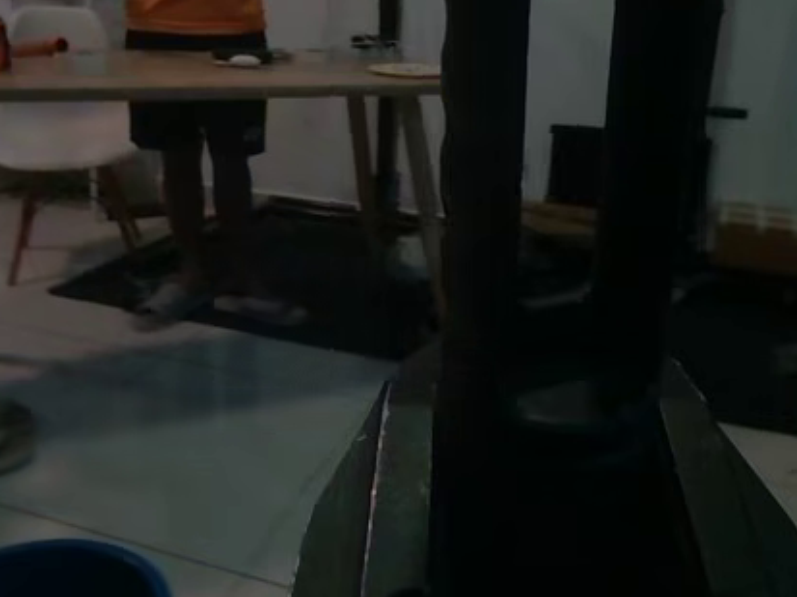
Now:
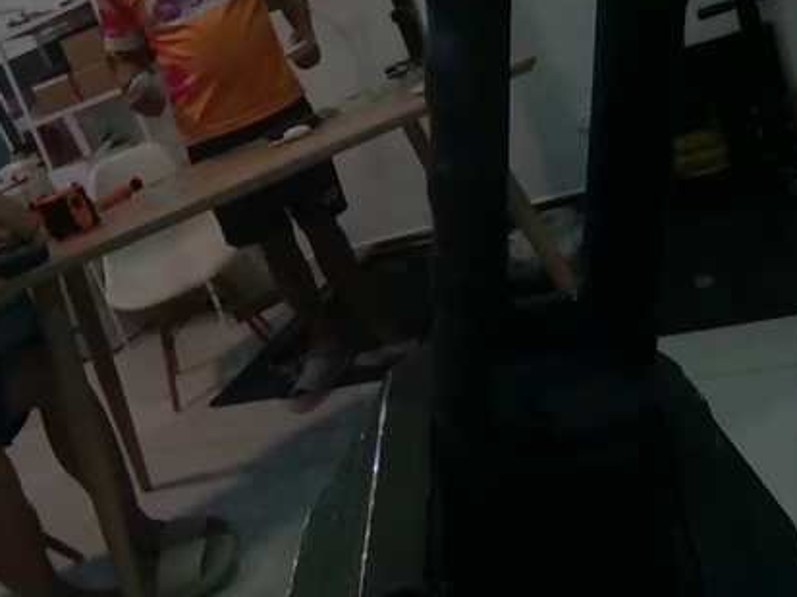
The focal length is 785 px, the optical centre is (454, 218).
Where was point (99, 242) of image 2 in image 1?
[2, 87]
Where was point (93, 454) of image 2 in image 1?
out of view
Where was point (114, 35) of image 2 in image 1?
out of view
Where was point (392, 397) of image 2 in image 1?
on the gripper
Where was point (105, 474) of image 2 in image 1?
out of view
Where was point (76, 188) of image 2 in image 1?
out of view
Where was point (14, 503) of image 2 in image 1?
out of view
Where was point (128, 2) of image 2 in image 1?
out of view
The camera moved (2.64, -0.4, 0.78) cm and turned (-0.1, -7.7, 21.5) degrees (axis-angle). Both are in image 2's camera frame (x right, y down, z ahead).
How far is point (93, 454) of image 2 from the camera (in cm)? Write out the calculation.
Same point in image 1: out of view, so can't triangulate
Depth by eye: about 129.3 cm
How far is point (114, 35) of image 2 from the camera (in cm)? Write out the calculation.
Same point in image 1: out of view, so can't triangulate
Depth by eye: about 180.0 cm
